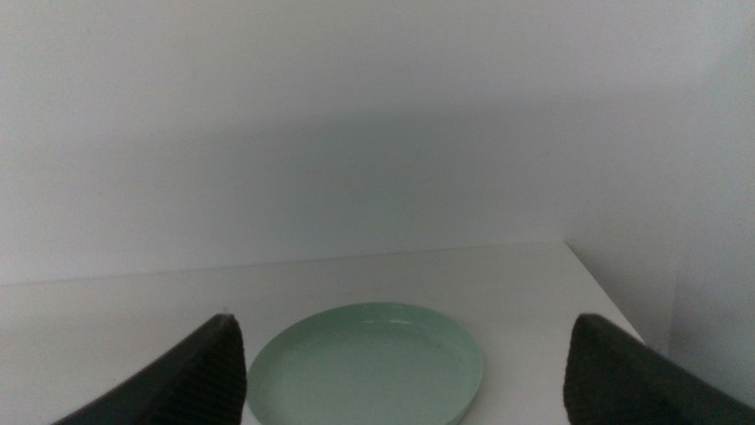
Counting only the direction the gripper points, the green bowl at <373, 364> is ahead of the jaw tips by 11.1 inches.
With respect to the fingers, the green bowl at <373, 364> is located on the left.
